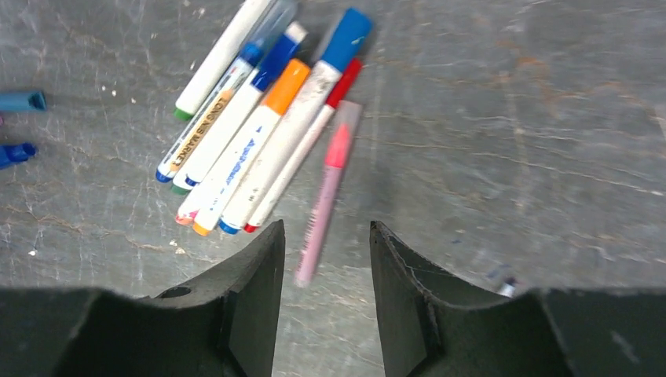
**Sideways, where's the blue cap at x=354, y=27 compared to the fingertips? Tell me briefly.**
Should be 1.4cm to the right.

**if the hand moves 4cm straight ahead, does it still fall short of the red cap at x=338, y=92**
Yep

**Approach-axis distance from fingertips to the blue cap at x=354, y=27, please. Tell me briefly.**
Looks like 9.8cm.

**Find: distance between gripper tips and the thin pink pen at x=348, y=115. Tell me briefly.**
8.3cm away.

